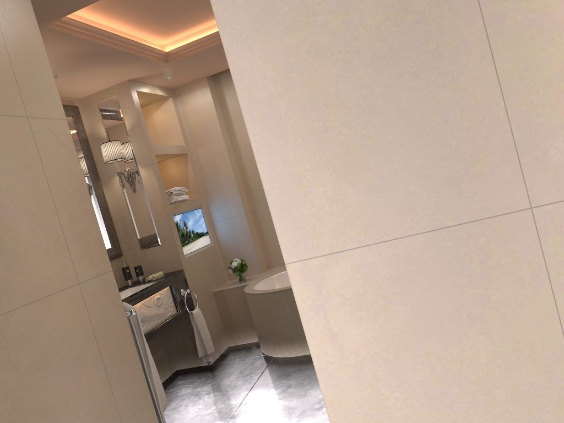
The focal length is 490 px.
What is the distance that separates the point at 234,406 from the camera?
3200 millimetres

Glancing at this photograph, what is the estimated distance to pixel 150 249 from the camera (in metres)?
4.20

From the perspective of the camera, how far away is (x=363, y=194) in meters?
0.87

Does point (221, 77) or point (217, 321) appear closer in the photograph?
point (217, 321)

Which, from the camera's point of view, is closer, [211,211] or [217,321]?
[217,321]

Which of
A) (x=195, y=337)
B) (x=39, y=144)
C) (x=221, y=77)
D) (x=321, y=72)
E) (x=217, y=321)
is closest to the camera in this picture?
(x=321, y=72)

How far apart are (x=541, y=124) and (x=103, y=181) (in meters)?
3.96

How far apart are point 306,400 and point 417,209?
245 cm

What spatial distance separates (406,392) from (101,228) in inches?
140

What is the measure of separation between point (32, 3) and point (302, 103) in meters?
2.13

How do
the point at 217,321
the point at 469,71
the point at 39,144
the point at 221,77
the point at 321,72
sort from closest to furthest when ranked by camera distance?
the point at 469,71 < the point at 321,72 < the point at 39,144 < the point at 217,321 < the point at 221,77

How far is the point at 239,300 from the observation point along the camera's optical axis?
445 cm

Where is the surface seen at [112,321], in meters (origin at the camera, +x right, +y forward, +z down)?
(-0.67, 1.92, 0.43)

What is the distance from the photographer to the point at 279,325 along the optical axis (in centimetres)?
381

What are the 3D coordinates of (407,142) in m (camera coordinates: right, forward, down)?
(0.21, 0.84, -0.12)

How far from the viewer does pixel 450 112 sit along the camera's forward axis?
0.81m

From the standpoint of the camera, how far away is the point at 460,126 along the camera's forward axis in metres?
0.81

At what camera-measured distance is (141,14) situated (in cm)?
323

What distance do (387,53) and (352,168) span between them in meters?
0.20

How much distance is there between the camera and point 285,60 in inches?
34.5

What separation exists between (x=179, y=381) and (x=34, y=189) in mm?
2688

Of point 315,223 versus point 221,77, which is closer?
point 315,223

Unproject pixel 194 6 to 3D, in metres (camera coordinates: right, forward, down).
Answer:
(-0.60, 3.34, -1.40)
